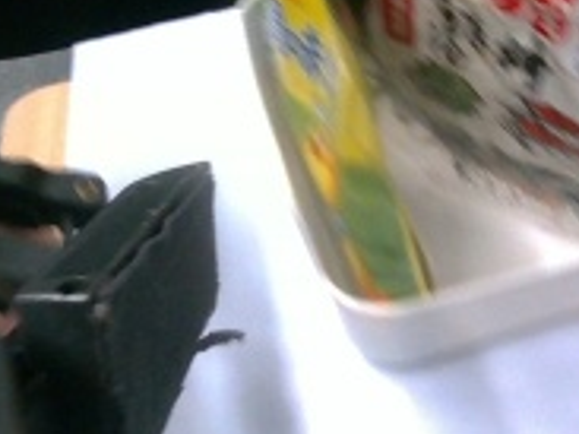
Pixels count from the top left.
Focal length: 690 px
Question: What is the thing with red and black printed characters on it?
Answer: A printed package

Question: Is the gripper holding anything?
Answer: No, the gripper does not appear to be holding anything.

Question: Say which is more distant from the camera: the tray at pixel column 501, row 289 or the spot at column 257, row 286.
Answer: spot at column 257, row 286

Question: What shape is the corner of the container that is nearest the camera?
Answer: The corner is rounded.

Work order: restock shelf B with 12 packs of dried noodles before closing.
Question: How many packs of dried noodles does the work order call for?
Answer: The work order calls for 12 packs of dried noodles.

